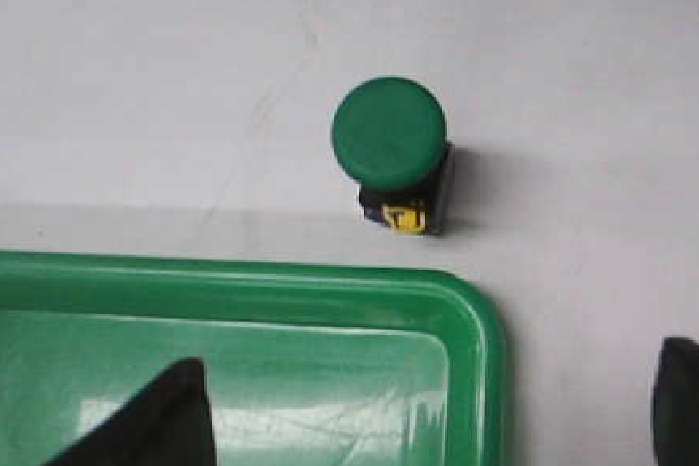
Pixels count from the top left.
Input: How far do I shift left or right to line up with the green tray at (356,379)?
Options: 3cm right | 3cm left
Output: 3cm left
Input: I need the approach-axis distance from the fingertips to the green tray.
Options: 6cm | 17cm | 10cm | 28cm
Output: 17cm
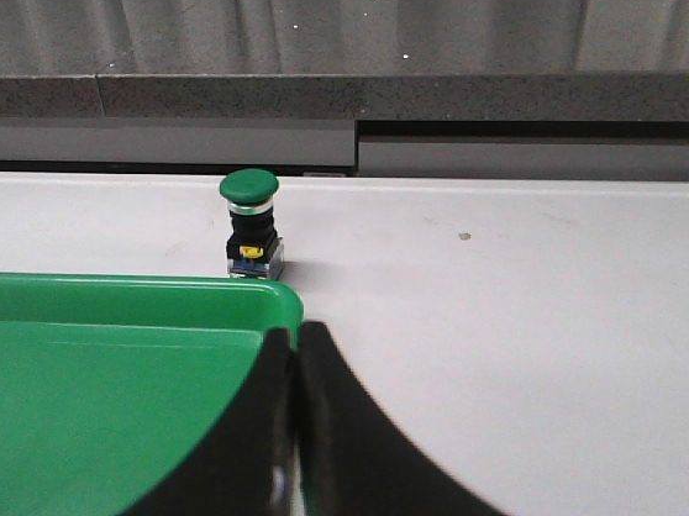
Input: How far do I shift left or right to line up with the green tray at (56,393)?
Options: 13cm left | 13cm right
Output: 13cm left
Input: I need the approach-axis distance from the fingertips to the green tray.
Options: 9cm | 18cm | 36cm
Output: 18cm
